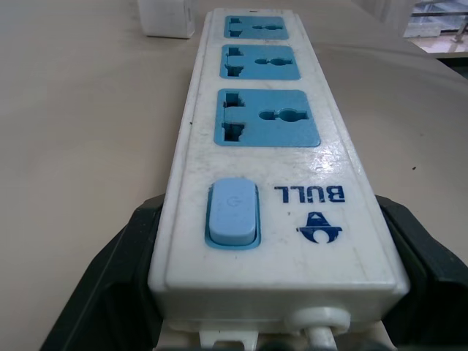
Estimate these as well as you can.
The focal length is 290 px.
required jaw opening for the rounded blue switch (cm) = 1
the power strip seen at (275, 244) depth (from camera) (cm) = 7
